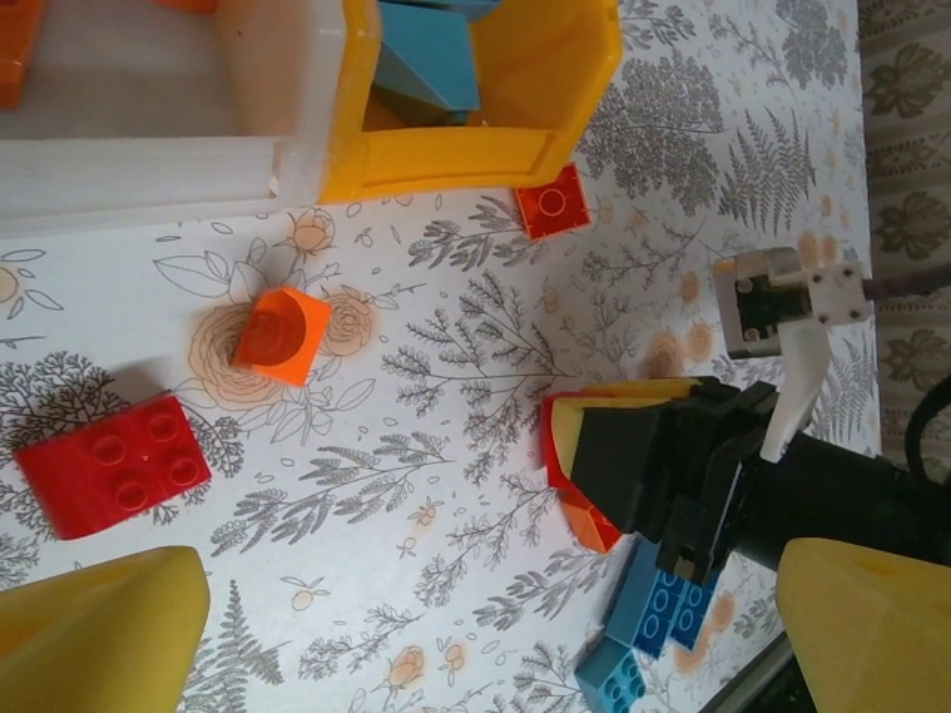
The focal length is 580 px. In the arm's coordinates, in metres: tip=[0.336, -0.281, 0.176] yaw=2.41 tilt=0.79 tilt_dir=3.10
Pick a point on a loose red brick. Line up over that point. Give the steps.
Loose red brick: pixel (116, 464)
Going straight down, the gripper lands at: (235, 456)
Gap right in the image: about -0.041 m
Gap up in the image: about 0.004 m
Image right, in the arm's axes = (cos(yaw), sin(yaw)) = (cos(2.41), sin(2.41)) = (-0.744, 0.668)
Image up, in the arm's axes = (-sin(yaw), cos(yaw)) = (-0.668, -0.744)
Move = gap right * image right + gap up * image up = -0.041 * (-0.744, 0.668) + 0.004 * (-0.668, -0.744) = (0.028, -0.030) m
Goal = tip + move = (0.336, -0.281) + (0.028, -0.030) = (0.364, -0.311) m
Length of the move = sqrt(0.028^2 + (-0.030)^2) = 0.041 m
Already lined up (within 0.02 m)? 0.041 >= 0.02, so no
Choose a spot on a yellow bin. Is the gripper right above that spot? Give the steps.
Yellow bin: pixel (491, 149)
Going straight down, the gripper lands at: (235, 456)
Gap right in the image: about 0.089 m
Gap up in the image: about 0.122 m
Image right, in the arm's axes = (cos(yaw), sin(yaw)) = (cos(2.41), sin(2.41)) = (-0.744, 0.668)
Image up, in the arm's axes = (-sin(yaw), cos(yaw)) = (-0.668, -0.744)
Move = gap right * image right + gap up * image up = 0.089 * (-0.744, 0.668) + 0.122 * (-0.668, -0.744) = (-0.148, -0.031) m
Goal = tip + move = (0.336, -0.281) + (-0.148, -0.031) = (0.188, -0.312) m
Length of the move = sqrt((-0.148)^2 + (-0.031)^2) = 0.151 m
Lined up (within 0.02 m)? 0.151 >= 0.02, so no
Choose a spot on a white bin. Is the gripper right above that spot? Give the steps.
White bin: pixel (149, 164)
Going straight down, the gripper lands at: (235, 456)
Gap right in the image: about -0.035 m
Gap up in the image: about 0.093 m
Image right, in the arm's axes = (cos(yaw), sin(yaw)) = (cos(2.41), sin(2.41)) = (-0.744, 0.668)
Image up, in the arm's axes = (-sin(yaw), cos(yaw)) = (-0.668, -0.744)
Move = gap right * image right + gap up * image up = -0.035 * (-0.744, 0.668) + 0.093 * (-0.668, -0.744) = (-0.036, -0.093) m
Goal = tip + move = (0.336, -0.281) + (-0.036, -0.093) = (0.300, -0.374) m
Length of the move = sqrt((-0.036)^2 + (-0.093)^2) = 0.100 m
Lined up (within 0.02 m)? 0.100 >= 0.02, so no
